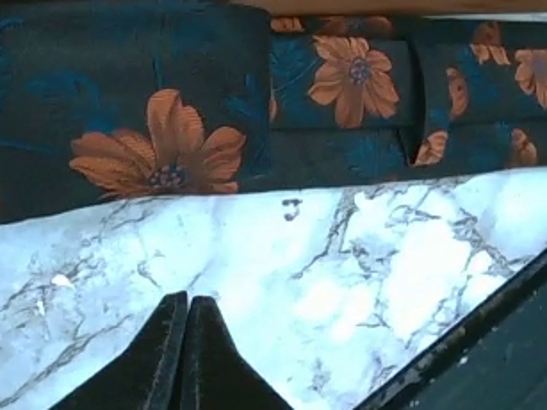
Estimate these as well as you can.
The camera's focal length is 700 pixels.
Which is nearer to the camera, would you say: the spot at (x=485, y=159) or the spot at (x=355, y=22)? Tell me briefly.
Looks like the spot at (x=355, y=22).
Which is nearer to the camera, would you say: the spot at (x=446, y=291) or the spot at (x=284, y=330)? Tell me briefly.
Looks like the spot at (x=284, y=330).
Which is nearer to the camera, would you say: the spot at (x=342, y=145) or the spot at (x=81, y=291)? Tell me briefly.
Looks like the spot at (x=81, y=291).
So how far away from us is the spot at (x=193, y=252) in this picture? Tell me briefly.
Roughly 8.9 inches.
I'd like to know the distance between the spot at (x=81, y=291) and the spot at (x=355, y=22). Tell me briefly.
roughly 5.4 inches
